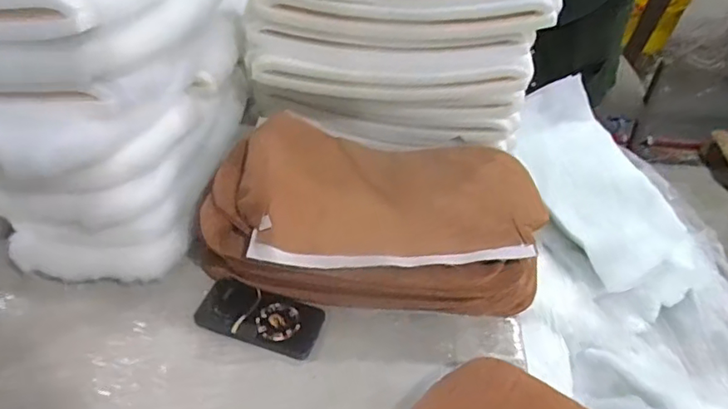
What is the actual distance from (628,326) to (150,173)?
3.639 feet

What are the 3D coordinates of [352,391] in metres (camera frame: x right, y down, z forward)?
(-0.014, 0.238, 0.708)

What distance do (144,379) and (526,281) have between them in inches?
20.87

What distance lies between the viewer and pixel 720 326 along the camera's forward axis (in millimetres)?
1405

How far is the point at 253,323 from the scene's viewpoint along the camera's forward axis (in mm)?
752

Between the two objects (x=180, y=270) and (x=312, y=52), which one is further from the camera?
(x=312, y=52)

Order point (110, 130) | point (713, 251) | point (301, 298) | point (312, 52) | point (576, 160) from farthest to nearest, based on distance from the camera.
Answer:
1. point (713, 251)
2. point (576, 160)
3. point (312, 52)
4. point (301, 298)
5. point (110, 130)

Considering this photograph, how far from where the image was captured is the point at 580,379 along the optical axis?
1103 mm

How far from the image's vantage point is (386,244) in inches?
31.98

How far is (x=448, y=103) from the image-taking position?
96.9 cm

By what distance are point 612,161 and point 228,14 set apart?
0.95m

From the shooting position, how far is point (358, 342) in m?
0.75

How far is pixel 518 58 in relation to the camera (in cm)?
90.5

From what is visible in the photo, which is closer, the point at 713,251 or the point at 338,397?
the point at 338,397

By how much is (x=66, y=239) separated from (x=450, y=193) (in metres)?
0.54

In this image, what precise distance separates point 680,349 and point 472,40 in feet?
3.06

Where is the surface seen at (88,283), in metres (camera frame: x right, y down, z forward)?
(-0.388, 0.112, 0.787)

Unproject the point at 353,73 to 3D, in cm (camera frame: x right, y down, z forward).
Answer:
(-1.8, -22.1, 94.4)

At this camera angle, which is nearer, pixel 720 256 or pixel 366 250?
pixel 366 250

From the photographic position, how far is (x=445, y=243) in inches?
31.38

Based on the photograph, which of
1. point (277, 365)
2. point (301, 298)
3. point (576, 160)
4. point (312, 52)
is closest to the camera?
point (277, 365)

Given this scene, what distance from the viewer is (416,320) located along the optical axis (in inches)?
30.65

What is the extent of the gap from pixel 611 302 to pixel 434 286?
741 millimetres
